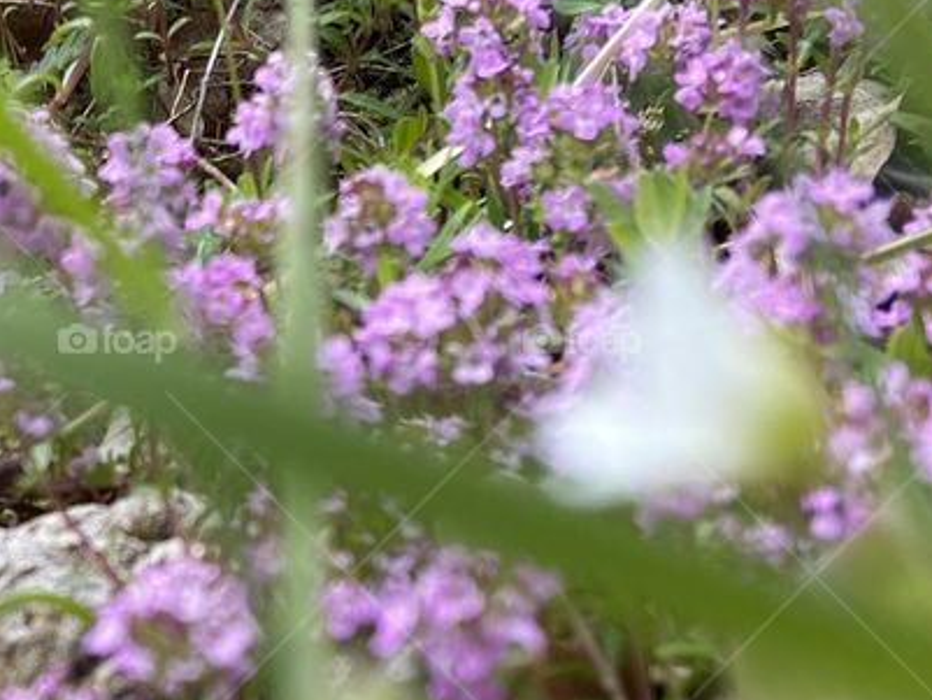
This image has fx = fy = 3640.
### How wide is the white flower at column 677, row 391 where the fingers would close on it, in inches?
Roughly 0.4 inches.

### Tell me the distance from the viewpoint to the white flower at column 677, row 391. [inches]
Depth: 7.0 inches.

